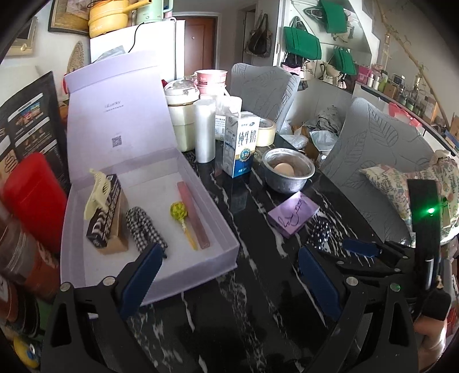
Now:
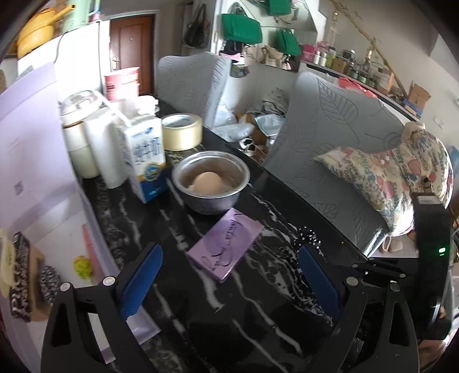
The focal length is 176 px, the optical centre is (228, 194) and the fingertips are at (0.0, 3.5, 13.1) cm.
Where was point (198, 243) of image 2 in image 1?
[274, 209]
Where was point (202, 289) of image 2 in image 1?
[274, 240]
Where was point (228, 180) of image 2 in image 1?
[297, 172]
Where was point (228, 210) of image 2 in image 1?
[296, 192]
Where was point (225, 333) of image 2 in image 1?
[286, 275]
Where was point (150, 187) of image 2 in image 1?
[240, 166]
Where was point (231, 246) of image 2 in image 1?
[298, 214]
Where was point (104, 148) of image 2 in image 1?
[206, 129]
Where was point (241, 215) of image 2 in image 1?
[305, 197]
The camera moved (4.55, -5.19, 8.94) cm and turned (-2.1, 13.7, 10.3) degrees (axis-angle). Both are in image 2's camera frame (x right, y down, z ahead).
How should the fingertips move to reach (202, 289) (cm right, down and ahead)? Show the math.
In image 1: (274, 240)
Lens distortion: too large to triangulate
Depth ≈ 17.2 cm
Right of the camera ≈ -2.9 cm
Down from the camera ≈ 10.5 cm
Offset = (right, down, depth) − fingertips = (-2.9, 10.5, 17.2) − (0.0, 3.5, 13.1) = (-2.9, 7.0, 4.1) cm
Between the fingers? no
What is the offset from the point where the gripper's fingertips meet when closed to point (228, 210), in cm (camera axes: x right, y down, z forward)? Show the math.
In image 1: (296, 192)
Lens distortion: small
With the camera's turn undone = (296, 192) rotated by (2.1, -13.7, -10.3) degrees = (249, 178)
Shift in y = 178 − 210 = -32 px
Pixels from centre = 178 − 194 = -16 px
Depth = (focal length × move down − pixels from centre × move ahead) ÷ shift = (176 × (-5.19) − (-16) × 8.94) ÷ (-32) = (-913.44 − (-143.04)) ÷ (-32) = -770.4 ÷ (-32) = 24.1 cm
Right of the camera = (x − centre x) × depth ÷ focal length = (228 − 228) × 24.1 ÷ 176 = 0.0 cm
Down from the camera = (y − centre y) × depth ÷ focal length = (210 − 194) × 24.1 ÷ 176 = 2.2 cm
Offset = (right, down, depth) − fingertips = (0.0, 2.2, 24.1) − (0.0, 3.5, 13.1) = (0.0, -1.3, 11.0) cm
Between the fingers? no
